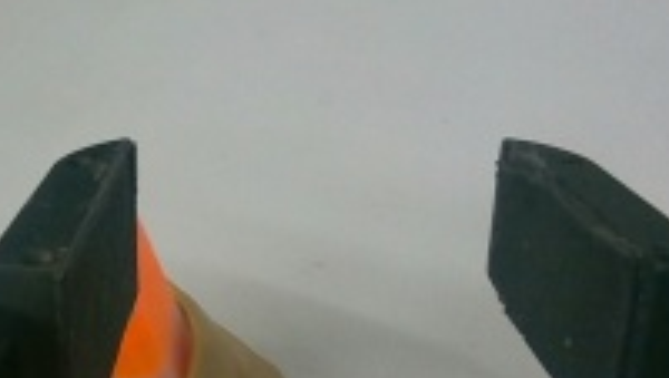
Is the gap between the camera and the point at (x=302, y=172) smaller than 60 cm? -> yes
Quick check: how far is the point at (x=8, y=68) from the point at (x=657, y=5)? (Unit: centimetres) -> roughly 34.0 cm
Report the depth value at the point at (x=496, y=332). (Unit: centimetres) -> roughly 22.2 cm
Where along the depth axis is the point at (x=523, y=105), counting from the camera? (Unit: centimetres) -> roughly 26.8 cm
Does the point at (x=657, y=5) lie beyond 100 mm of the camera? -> yes
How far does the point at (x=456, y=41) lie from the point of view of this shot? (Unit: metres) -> roughly 0.296 m
